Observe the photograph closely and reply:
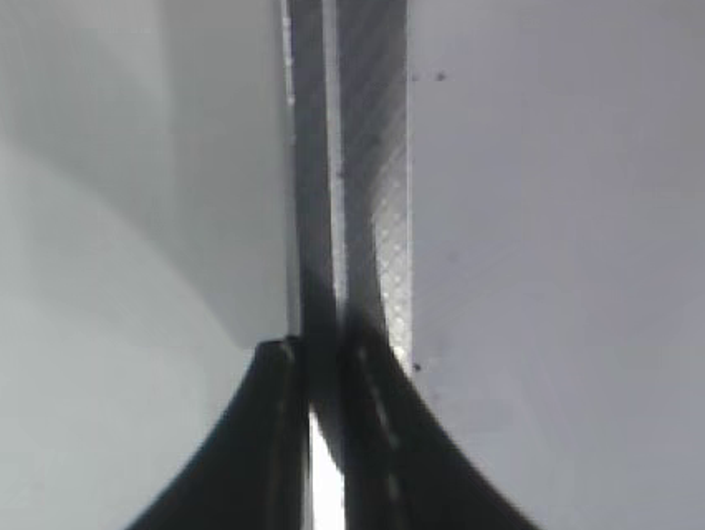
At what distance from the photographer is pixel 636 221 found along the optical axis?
13.2cm

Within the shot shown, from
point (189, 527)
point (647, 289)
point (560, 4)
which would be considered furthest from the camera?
point (647, 289)

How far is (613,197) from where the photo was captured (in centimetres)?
12.9

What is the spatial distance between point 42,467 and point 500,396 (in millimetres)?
79

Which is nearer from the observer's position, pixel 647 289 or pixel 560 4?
pixel 560 4

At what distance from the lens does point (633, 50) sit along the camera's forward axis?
0.118 metres

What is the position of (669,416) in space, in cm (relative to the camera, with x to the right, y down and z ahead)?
(5.6, 2.6, 15.1)

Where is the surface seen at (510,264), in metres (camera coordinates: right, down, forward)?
(0.025, 0.000, 0.131)

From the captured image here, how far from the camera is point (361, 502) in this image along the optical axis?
92mm

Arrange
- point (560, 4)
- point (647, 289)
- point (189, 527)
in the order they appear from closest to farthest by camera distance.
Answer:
point (189, 527), point (560, 4), point (647, 289)

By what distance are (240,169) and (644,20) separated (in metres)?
0.062

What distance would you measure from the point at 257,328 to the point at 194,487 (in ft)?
0.174

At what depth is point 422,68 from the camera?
113 mm

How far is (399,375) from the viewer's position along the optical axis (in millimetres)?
107

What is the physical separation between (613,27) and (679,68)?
1.3 centimetres

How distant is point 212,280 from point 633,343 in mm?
71

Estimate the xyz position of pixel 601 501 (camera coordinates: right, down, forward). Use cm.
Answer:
(4.5, 4.3, 15.8)

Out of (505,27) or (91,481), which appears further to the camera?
(91,481)

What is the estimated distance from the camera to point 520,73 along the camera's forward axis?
117 mm

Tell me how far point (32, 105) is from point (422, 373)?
0.245ft

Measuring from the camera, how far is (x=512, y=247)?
13.0 cm

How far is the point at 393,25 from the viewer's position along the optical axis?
0.357 ft

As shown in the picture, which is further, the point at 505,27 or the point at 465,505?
the point at 505,27
